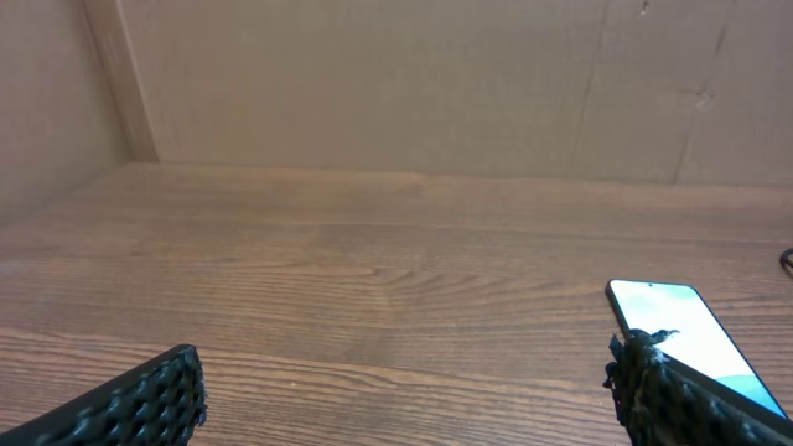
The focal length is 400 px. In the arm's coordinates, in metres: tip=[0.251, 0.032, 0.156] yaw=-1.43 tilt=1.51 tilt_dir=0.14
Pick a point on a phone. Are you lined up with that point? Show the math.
Phone: at (688, 325)
Where the gripper would land, going straight down: below the image
Offset right in the image ≈ 0.235 m
Offset up in the image ≈ 0.173 m
Image right, in the arm's axes = (cos(yaw), sin(yaw)) = (cos(-1.43), sin(-1.43)) = (0.140, -0.990)
Image up, in the arm's axes = (-sin(yaw), cos(yaw)) = (0.990, 0.140)
Move = offset right × image right + offset up × image up = 0.235 × (0.140, -0.990) + 0.173 × (0.990, 0.140) = (0.204, -0.208) m
New position = tip + move = (0.251, 0.032) + (0.204, -0.208) = (0.455, -0.176) m
Length of the move = √(0.204² + (-0.208)²) = 0.291 m
Lined up (within 0.02 m)? 0.291 ≥ 0.02, so no
